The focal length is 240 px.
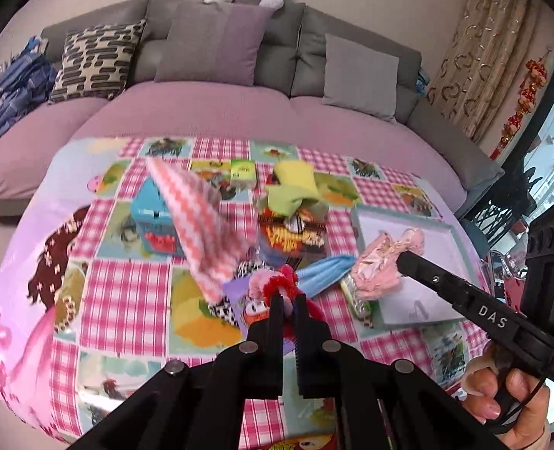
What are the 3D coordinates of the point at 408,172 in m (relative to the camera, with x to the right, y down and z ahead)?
(0.447, -0.188, 0.704)

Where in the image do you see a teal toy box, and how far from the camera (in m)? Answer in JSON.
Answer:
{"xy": [153, 222], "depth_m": 0.245}

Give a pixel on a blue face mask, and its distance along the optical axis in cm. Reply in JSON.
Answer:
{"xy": [324, 274], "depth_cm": 27.1}

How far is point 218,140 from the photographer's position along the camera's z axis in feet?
1.707

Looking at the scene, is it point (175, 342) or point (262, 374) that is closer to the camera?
point (262, 374)

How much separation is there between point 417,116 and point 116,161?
146.1 cm

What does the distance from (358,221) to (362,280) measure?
0.732ft

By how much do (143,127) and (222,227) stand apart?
0.483m

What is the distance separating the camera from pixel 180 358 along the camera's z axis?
22.1 cm

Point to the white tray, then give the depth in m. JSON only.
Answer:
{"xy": [436, 230], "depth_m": 0.475}

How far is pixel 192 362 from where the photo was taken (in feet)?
0.730

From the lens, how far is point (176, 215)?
0.758ft

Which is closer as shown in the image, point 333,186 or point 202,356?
point 202,356

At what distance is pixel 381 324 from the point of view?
284 millimetres

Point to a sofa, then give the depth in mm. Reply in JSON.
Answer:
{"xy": [217, 103], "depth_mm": 693}

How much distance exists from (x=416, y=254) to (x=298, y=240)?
0.154m

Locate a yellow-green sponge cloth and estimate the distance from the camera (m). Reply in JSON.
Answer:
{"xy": [293, 188], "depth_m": 0.356}

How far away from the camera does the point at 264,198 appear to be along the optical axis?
335 mm

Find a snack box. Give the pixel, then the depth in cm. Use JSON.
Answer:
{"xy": [293, 238], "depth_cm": 30.1}

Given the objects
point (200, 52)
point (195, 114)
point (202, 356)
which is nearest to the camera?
point (202, 356)

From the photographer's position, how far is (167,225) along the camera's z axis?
249mm

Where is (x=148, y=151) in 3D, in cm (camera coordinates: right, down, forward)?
(-28.1, -16.4, 44.5)

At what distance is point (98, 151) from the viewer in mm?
412
